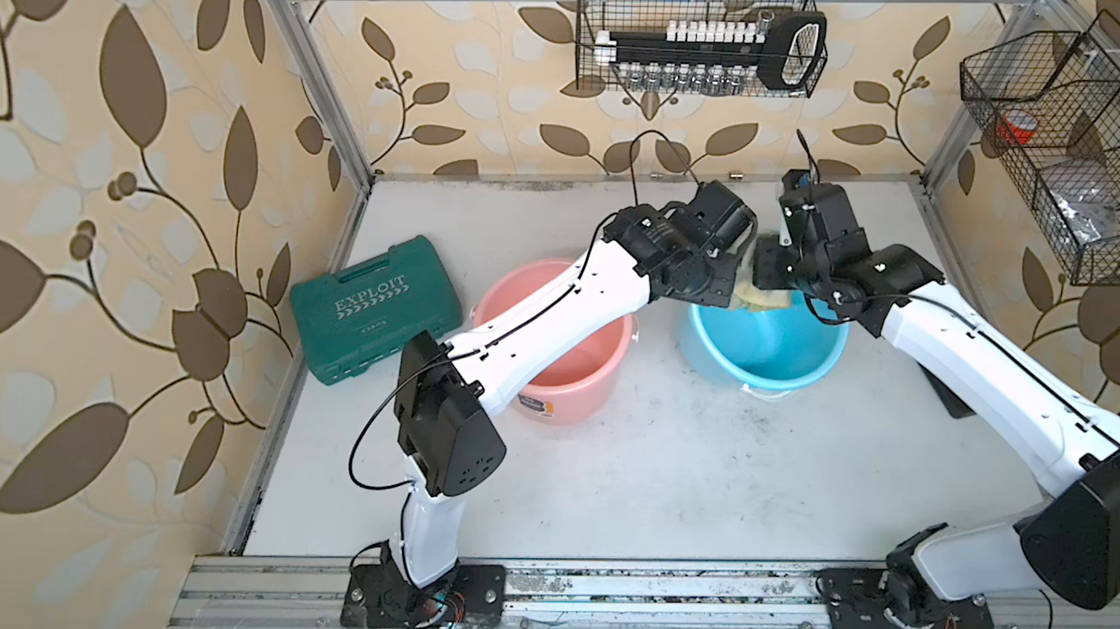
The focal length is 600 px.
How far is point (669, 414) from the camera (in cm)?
91.1
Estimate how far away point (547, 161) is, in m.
1.21
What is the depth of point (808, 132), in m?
1.17
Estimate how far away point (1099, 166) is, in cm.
79.2
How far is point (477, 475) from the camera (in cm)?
50.9
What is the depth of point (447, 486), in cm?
48.5
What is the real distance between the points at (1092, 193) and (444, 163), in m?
1.08
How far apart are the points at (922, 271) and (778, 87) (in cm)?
43.8
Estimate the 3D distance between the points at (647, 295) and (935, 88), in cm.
85.4
